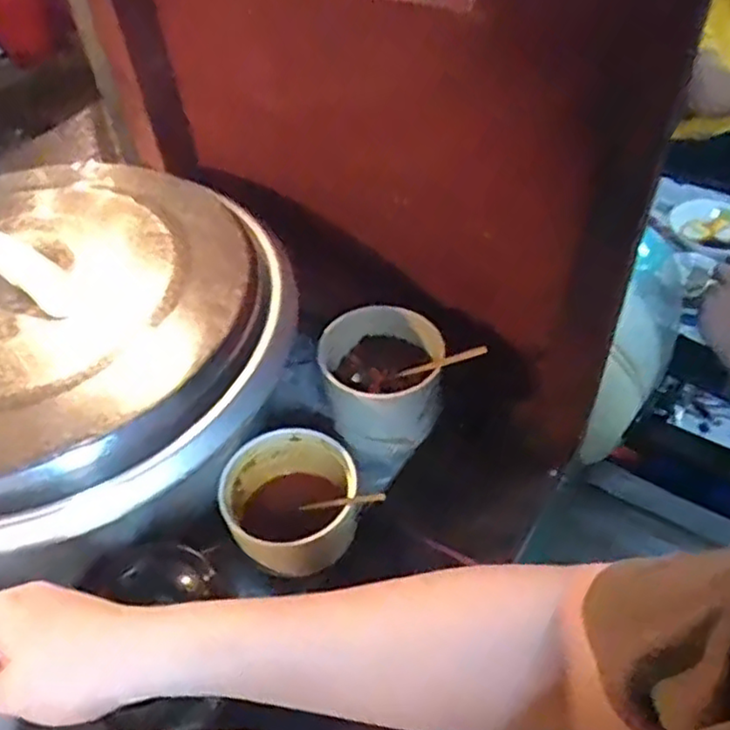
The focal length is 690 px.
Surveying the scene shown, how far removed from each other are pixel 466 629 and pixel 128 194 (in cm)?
48.0

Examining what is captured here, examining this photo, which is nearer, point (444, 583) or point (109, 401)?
point (444, 583)

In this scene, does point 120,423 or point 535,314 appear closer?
point 120,423

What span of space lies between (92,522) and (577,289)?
1.590ft

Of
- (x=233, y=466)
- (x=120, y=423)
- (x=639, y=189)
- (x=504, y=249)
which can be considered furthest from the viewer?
(x=504, y=249)

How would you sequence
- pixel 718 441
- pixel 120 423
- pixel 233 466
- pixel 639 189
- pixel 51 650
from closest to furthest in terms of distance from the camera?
1. pixel 51 650
2. pixel 120 423
3. pixel 233 466
4. pixel 639 189
5. pixel 718 441

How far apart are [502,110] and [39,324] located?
0.399 meters

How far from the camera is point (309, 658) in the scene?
0.368 m

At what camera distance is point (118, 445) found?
1.557 ft

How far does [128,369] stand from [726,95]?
1330mm

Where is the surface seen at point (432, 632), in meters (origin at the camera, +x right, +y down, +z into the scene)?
(0.036, 0.142, 0.365)

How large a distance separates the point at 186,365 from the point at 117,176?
25.4 centimetres

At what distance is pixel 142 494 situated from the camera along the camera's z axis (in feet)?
1.574

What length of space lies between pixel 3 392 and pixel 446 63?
0.397 m

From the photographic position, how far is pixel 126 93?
0.694 meters

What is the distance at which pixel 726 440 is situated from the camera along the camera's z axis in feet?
3.112

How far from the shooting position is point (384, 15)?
506 mm

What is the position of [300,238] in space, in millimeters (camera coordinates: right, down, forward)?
(-64, -125, 692)

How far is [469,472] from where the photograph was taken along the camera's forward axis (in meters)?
0.661

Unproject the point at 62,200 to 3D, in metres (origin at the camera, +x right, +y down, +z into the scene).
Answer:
(-0.270, -0.147, 0.624)

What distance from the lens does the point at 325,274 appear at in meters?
0.704

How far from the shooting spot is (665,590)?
1.025ft

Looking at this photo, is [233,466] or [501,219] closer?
[233,466]
